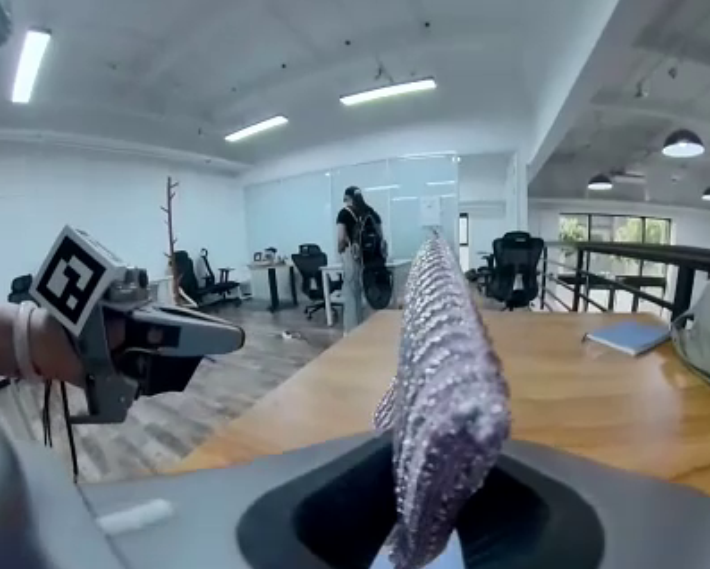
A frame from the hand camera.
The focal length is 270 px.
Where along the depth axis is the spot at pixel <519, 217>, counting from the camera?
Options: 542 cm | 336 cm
336 cm
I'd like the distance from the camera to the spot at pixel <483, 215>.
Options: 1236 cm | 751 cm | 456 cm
456 cm
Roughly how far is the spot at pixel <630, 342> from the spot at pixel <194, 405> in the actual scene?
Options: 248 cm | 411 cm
248 cm
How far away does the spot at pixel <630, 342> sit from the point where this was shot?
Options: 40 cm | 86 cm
40 cm
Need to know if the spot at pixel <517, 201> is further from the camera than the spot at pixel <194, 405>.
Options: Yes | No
Yes
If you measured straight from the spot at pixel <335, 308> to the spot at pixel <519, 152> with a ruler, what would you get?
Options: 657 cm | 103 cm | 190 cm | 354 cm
354 cm
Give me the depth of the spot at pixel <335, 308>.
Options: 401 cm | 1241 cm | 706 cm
401 cm
